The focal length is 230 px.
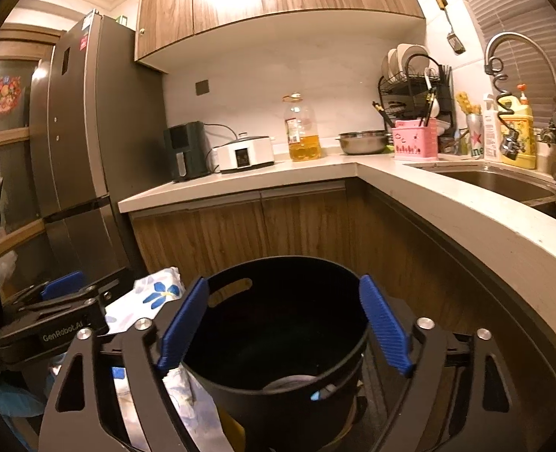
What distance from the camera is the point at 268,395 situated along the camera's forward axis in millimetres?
135

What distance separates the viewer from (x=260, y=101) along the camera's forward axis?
1.165 m

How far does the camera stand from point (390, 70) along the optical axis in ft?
2.702

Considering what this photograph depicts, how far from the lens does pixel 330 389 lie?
0.158 m

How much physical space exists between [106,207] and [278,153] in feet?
3.087

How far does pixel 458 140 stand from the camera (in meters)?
0.702

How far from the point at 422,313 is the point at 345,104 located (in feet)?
3.826

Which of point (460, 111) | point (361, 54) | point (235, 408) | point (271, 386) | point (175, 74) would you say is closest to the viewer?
point (235, 408)

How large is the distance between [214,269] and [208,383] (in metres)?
0.785

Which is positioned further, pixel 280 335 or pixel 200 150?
pixel 200 150

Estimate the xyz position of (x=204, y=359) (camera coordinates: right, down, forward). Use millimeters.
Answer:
(-100, 180, 259)

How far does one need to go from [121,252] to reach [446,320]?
3.590ft

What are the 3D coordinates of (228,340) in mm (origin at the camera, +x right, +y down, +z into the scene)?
(-78, 179, 320)

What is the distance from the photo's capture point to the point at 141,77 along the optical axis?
902 millimetres

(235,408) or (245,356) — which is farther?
(245,356)

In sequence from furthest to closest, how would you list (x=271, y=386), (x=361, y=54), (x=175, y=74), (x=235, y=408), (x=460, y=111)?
(x=175, y=74) > (x=361, y=54) > (x=460, y=111) > (x=271, y=386) > (x=235, y=408)

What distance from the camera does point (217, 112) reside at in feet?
3.939

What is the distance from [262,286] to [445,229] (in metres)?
0.279

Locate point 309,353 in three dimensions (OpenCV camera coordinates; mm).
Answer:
(52, 216, 342)

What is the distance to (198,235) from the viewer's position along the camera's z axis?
33.71 inches

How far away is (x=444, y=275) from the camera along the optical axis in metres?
0.277

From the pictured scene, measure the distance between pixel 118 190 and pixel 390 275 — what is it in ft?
3.578

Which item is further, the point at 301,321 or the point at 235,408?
the point at 301,321
